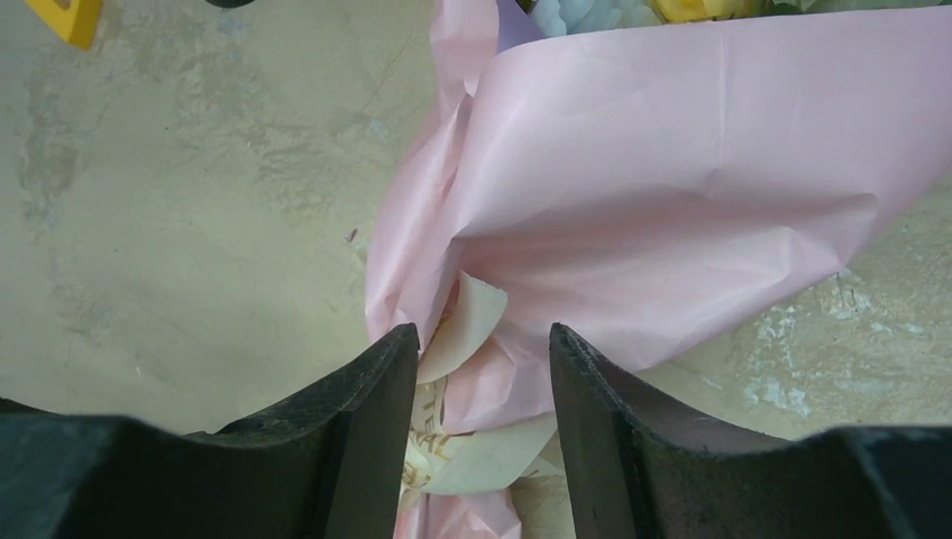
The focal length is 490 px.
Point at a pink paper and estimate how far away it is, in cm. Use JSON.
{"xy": [656, 171], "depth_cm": 13.7}
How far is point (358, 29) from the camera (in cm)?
31.9
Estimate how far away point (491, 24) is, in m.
0.182
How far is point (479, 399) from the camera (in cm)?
19.3
